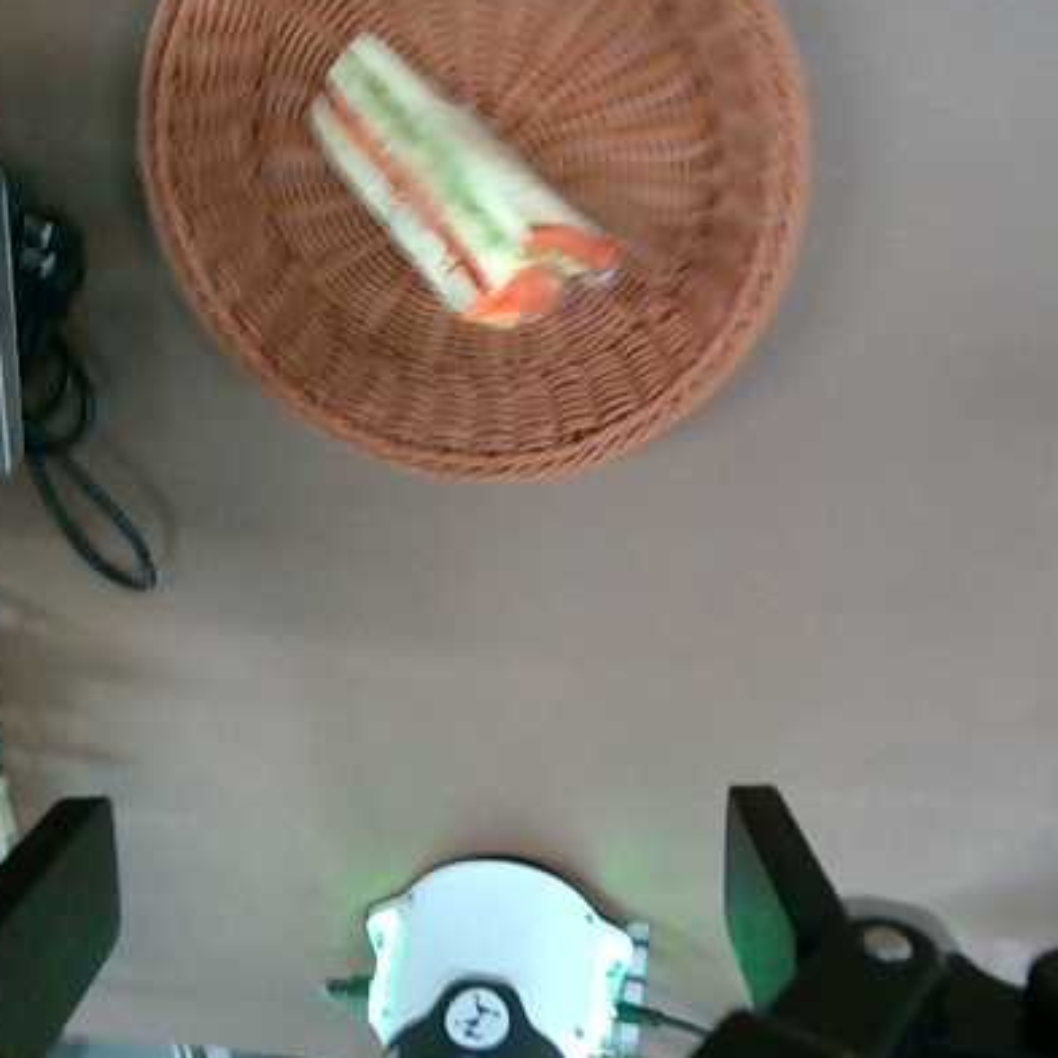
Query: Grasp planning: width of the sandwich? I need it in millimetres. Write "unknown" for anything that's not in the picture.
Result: 57 mm
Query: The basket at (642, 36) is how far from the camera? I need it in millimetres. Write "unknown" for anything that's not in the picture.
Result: 467 mm
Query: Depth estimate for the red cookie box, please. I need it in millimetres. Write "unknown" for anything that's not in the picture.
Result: unknown
